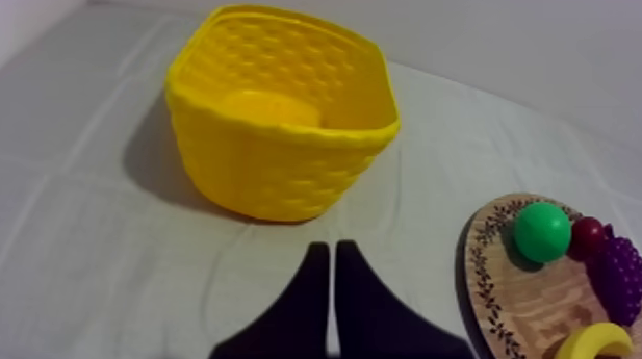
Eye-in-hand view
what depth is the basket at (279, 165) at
about 31.0 cm
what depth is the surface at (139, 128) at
about 43.2 cm
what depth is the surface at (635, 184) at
about 65.2 cm
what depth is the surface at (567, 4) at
about 59.6 cm
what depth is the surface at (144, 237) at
about 32.6 cm
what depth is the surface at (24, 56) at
about 48.8 cm
